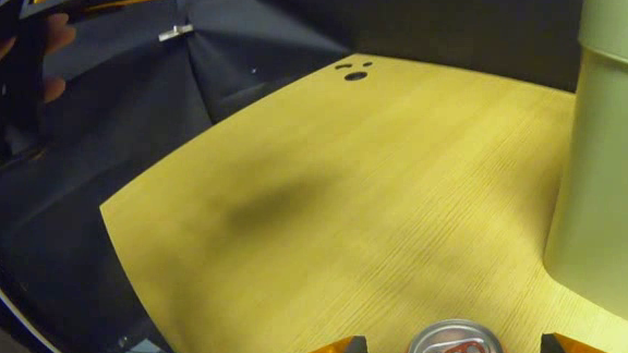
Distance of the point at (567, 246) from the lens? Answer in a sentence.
That's 216 mm.

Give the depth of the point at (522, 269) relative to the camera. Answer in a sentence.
The point at (522, 269) sits about 272 mm away.

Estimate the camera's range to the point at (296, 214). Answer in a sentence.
The depth is 438 mm.

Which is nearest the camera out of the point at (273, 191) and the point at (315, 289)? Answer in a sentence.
The nearer one is the point at (315, 289).

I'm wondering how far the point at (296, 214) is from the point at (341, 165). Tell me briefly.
About 113 mm.

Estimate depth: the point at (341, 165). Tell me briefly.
Depth: 500 mm.

